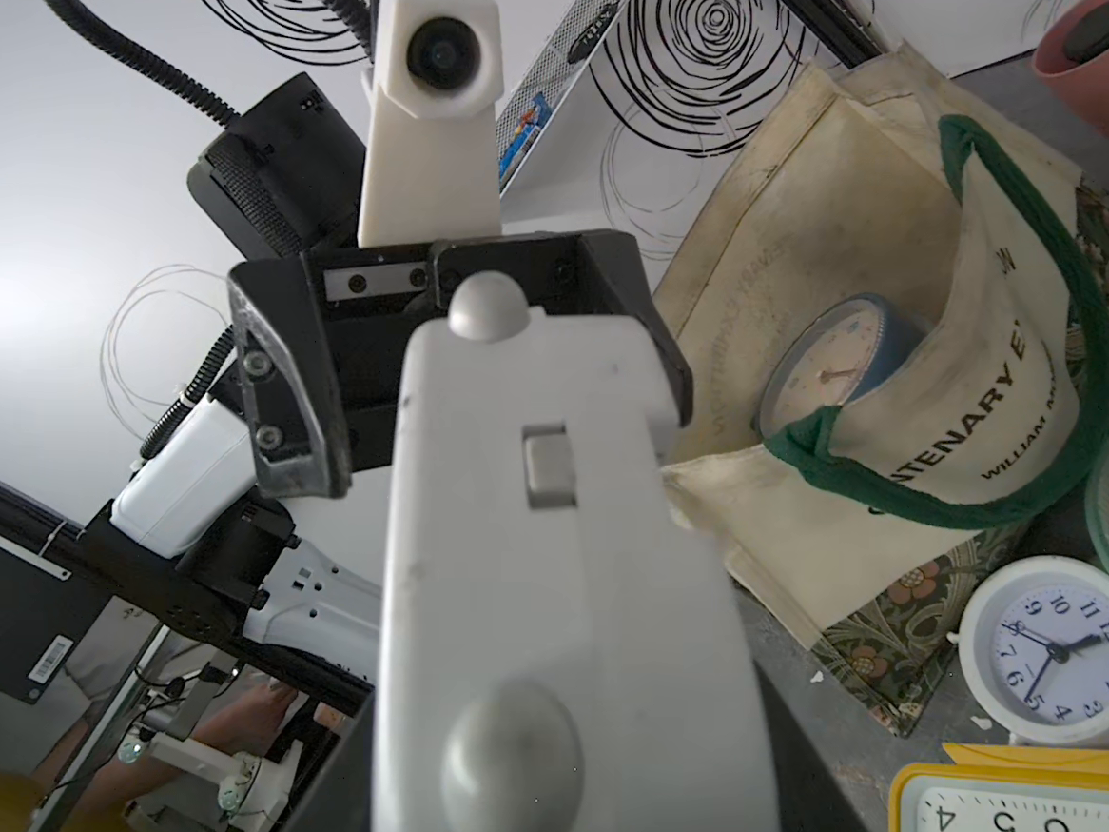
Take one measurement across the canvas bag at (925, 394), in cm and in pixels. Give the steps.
Real size ≈ 28.0 cm
Opposite edges: (695, 222), (1059, 495)
Size in pixels = √((1059 − 695)² + (495 − 222)²) = 455 px
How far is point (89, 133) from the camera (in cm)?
69.7
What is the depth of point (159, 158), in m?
0.713
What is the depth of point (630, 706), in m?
0.061
